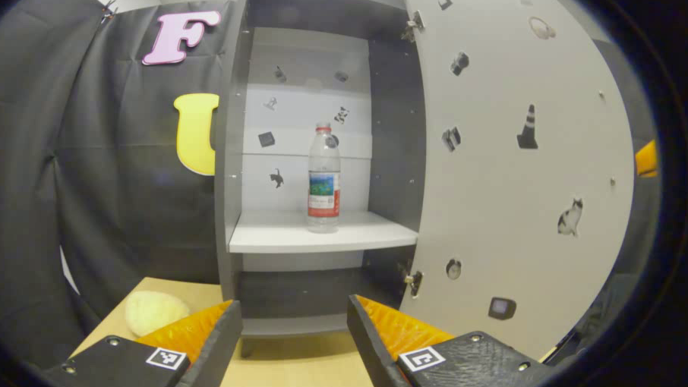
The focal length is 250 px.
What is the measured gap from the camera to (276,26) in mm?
540

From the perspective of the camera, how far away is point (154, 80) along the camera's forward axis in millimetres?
560

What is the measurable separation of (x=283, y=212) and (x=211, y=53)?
0.702 m

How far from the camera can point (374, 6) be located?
0.409 metres

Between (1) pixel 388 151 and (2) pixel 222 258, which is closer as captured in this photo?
(2) pixel 222 258

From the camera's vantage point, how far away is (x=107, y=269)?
0.539 meters

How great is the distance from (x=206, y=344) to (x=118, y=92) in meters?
0.965

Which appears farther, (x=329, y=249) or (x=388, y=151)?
(x=388, y=151)

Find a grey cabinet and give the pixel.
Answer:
(235, 134)

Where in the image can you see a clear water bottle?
(324, 178)

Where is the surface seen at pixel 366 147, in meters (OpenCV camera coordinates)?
(0.067, -0.147, 0.679)

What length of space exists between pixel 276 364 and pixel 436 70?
0.760 meters

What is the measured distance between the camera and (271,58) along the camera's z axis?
1.848 feet

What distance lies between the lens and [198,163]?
2.102 ft

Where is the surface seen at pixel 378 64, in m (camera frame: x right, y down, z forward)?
(0.117, -0.410, 0.600)

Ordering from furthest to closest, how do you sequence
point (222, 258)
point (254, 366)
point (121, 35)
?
point (121, 35) → point (254, 366) → point (222, 258)

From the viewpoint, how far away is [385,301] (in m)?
0.522

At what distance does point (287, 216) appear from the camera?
0.568 metres

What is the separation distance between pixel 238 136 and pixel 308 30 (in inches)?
18.60
